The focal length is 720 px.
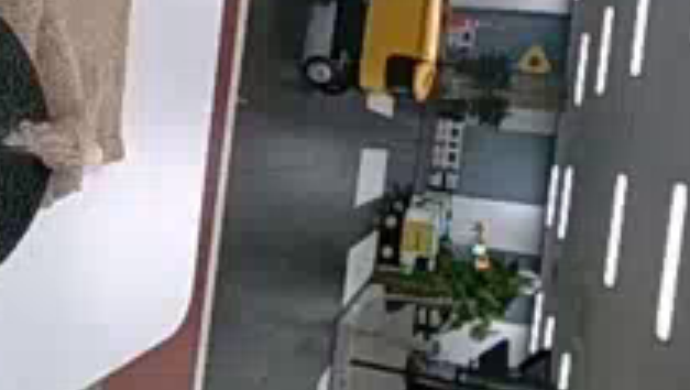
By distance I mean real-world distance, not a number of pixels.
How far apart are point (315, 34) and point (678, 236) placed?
351.9cm

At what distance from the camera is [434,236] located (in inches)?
346.52

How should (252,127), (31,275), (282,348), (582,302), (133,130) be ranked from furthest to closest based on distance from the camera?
(582,302) → (282,348) → (252,127) → (133,130) → (31,275)

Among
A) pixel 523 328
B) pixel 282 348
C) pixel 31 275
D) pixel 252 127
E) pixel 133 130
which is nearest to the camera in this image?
pixel 31 275

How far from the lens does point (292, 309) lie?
15.934ft

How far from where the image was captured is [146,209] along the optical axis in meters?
0.533

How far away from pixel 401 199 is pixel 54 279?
1009.2 centimetres

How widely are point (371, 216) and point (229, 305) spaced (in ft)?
15.203

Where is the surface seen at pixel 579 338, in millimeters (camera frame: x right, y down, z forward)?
(3109, 1904, 10037)

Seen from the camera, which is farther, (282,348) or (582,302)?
(582,302)

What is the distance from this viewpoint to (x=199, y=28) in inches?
22.80

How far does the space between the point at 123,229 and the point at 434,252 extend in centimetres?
842.1

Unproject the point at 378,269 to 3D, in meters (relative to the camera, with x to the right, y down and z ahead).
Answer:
(0.379, 0.896, 8.956)

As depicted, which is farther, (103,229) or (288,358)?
(288,358)

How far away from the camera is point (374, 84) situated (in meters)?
4.063

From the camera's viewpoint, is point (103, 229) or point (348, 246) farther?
point (348, 246)

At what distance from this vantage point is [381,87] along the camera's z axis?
412.6 cm

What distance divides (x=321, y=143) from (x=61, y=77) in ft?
15.378

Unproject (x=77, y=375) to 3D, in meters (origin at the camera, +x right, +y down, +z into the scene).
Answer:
(-0.175, 0.117, 0.464)

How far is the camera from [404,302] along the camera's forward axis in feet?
29.583

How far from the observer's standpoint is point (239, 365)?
3.792m

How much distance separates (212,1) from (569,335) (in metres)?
11.064

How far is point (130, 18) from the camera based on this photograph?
1.431ft
